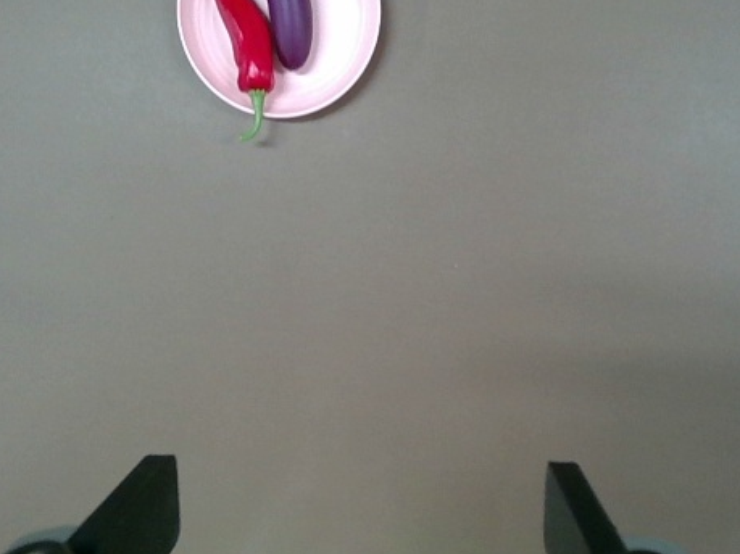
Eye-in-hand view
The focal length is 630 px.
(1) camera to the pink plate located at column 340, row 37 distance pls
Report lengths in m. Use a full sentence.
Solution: Seen from the camera, the pink plate located at column 340, row 37 lies at a depth of 0.611 m.
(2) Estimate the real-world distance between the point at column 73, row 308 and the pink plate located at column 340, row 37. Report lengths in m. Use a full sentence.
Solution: The point at column 73, row 308 and the pink plate located at column 340, row 37 are 0.409 m apart.
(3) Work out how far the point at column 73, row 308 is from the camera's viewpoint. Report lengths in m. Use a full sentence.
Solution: From where the picture was taken, the point at column 73, row 308 is about 0.698 m away.
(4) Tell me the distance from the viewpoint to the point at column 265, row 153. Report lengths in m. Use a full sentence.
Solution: The distance between the camera and the point at column 265, row 153 comes out to 0.648 m.
